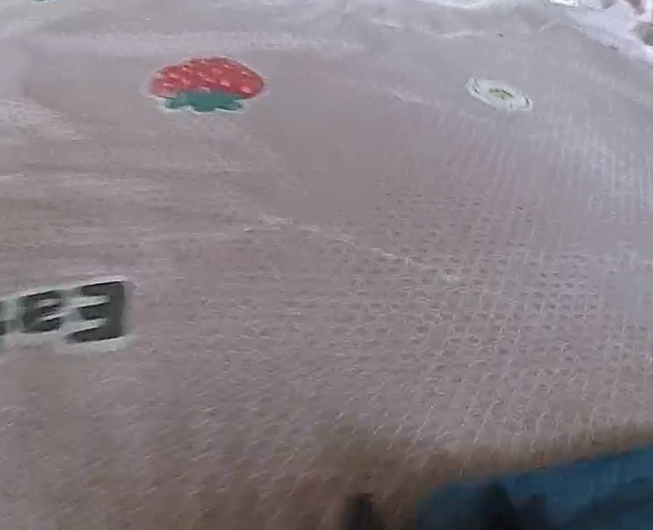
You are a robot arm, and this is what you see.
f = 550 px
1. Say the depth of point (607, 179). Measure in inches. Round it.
Roughly 9 in.
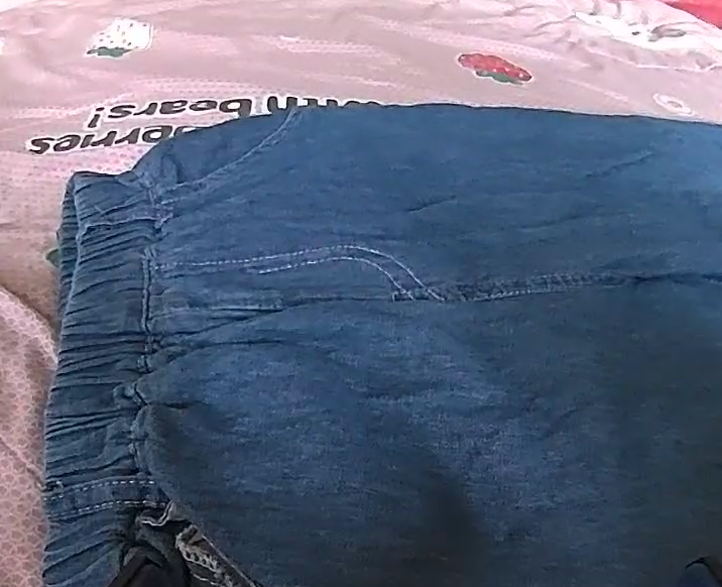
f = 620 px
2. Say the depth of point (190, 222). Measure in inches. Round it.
Roughly 10 in.
